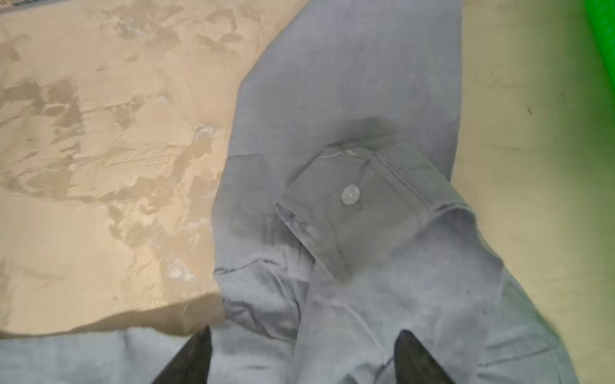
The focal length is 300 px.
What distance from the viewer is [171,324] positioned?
0.213 metres

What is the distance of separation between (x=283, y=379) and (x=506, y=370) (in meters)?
0.137

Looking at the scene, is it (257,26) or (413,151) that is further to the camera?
(257,26)

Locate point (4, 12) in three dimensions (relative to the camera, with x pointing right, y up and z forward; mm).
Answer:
(-296, 165, 281)

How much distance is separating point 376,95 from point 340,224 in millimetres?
107

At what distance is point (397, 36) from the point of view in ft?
0.751

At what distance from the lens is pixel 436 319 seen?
0.559 feet

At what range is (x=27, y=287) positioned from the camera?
230 mm

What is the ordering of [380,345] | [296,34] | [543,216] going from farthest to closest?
1. [296,34]
2. [543,216]
3. [380,345]

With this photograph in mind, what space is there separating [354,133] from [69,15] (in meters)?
0.286

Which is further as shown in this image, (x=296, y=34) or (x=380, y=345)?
(x=296, y=34)

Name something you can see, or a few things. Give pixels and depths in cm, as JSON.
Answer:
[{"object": "sleeve", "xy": [365, 83], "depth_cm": 22.6}]

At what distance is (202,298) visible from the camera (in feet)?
0.701

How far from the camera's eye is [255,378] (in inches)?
7.88

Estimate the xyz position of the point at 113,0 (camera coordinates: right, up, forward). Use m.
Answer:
(-0.179, 0.166, 0.268)

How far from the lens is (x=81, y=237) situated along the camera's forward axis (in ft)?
0.760

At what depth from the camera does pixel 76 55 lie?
0.859ft

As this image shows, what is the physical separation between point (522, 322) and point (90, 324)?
29.3 centimetres
